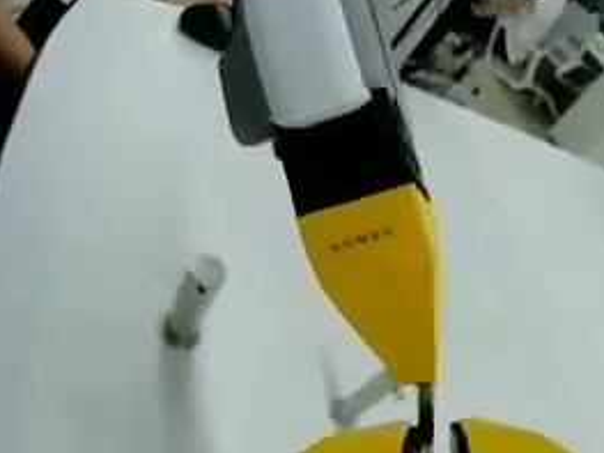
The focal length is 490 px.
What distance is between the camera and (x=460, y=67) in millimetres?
2792

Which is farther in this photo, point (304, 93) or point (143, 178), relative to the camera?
point (143, 178)

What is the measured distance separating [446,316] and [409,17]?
5.945 feet

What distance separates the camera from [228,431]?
0.25m

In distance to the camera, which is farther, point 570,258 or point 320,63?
point 570,258

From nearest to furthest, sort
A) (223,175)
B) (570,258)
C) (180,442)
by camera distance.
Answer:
1. (180,442)
2. (223,175)
3. (570,258)

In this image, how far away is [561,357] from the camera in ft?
1.38

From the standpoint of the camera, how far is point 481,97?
3156 mm

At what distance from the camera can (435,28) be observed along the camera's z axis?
218.5 centimetres

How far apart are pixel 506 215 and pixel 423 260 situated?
510mm

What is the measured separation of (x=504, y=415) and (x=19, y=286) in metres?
0.35

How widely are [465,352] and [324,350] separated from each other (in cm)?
13.0

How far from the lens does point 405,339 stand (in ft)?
0.35

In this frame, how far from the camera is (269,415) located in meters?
0.27

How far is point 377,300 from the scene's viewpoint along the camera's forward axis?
0.10m

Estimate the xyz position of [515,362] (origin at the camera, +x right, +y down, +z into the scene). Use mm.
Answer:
(183, 123, 389)

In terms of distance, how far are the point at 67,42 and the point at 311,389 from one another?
1.165 ft

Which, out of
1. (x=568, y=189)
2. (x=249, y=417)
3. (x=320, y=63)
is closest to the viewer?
(x=320, y=63)

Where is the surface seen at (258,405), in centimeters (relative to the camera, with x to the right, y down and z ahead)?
(-2.9, 10.3, 27.0)

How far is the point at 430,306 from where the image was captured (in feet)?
0.33

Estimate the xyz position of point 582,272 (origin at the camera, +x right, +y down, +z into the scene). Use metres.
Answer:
(0.360, 0.064, 0.558)

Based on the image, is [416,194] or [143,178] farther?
[143,178]

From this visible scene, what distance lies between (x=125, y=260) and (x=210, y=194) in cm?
9.3
